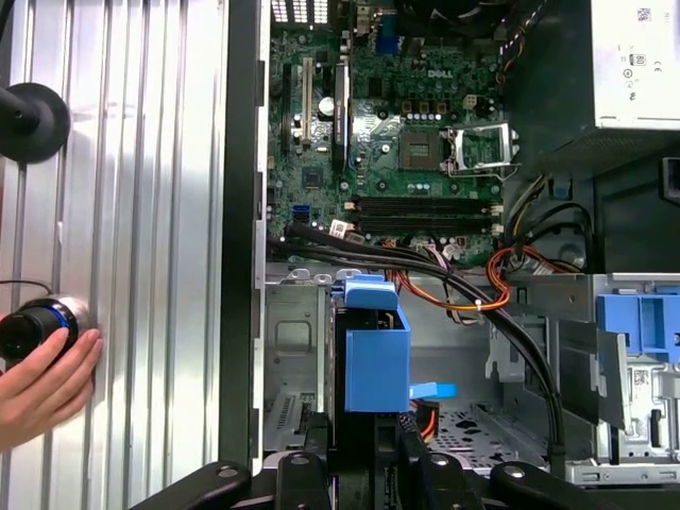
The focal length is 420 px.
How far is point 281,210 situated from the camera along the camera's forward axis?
425 millimetres

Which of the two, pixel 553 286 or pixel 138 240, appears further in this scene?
pixel 138 240

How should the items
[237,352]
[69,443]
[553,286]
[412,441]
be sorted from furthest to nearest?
[69,443]
[553,286]
[237,352]
[412,441]

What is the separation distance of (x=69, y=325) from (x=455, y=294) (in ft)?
1.216

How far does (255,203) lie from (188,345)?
228 millimetres

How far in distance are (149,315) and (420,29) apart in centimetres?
38.6

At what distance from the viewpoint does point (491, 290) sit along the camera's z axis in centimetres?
43.6

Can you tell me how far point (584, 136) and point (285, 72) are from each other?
0.941 feet

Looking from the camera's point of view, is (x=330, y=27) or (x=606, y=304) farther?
(x=330, y=27)

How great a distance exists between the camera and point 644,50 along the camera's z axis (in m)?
0.303

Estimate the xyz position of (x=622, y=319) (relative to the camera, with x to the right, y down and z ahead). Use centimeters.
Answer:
(18.8, 4.0, 27.7)

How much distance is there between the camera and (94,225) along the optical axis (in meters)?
0.437

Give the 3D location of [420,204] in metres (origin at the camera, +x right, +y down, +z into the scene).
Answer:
(0.081, -0.056, 0.429)

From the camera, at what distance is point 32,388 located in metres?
0.372

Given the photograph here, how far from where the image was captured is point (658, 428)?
0.285 meters

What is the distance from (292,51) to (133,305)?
312mm

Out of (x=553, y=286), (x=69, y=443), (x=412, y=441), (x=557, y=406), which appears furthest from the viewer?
(x=69, y=443)

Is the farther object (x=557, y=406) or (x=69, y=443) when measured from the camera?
(x=69, y=443)

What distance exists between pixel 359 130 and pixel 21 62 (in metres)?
0.367

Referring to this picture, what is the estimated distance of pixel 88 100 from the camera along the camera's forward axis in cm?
44.3

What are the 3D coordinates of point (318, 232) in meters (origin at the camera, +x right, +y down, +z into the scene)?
(-0.019, -0.024, 0.362)

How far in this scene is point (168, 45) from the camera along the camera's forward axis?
1.479 feet

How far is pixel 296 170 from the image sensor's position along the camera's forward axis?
42.9 centimetres
